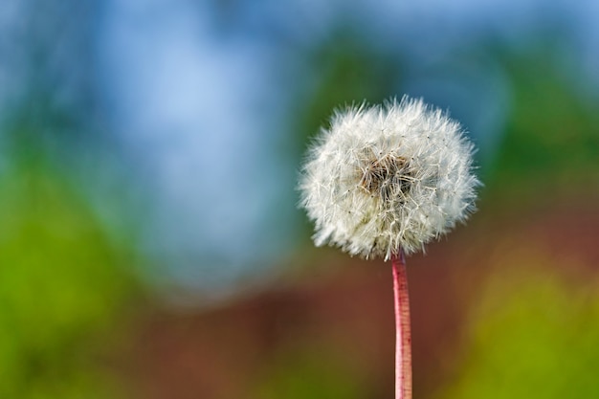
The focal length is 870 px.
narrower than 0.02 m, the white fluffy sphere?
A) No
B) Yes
A
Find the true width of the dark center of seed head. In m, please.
0.012 m
